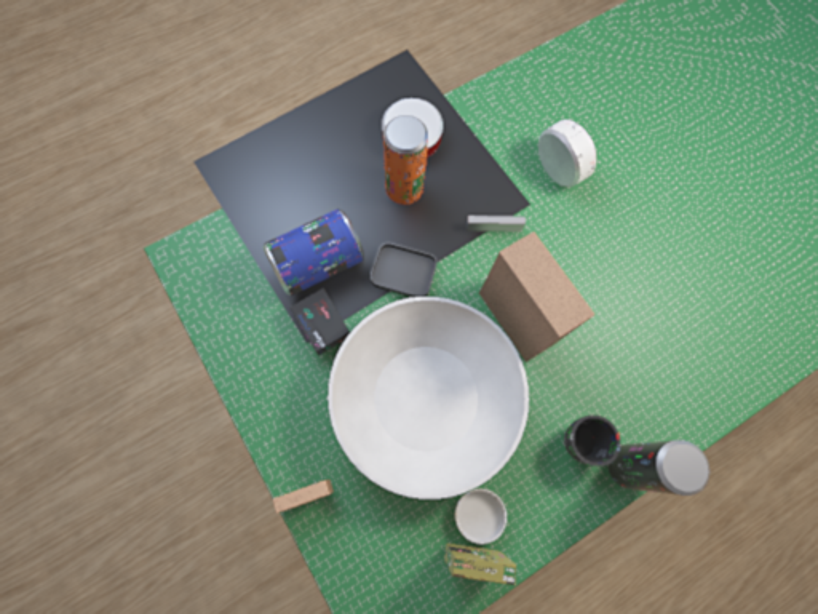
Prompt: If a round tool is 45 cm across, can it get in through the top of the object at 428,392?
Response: No.

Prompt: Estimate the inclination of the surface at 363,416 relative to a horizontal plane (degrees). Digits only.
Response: 42

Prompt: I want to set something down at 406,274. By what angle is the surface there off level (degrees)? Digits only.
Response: 0

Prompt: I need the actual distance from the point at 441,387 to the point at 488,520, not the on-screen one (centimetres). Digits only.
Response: 16

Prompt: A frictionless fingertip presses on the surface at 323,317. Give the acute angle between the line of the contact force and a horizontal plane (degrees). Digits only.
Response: 90

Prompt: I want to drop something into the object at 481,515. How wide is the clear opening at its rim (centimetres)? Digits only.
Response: 6

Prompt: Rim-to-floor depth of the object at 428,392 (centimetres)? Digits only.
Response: 6

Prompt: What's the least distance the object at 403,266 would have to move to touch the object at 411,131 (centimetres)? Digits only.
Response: 6

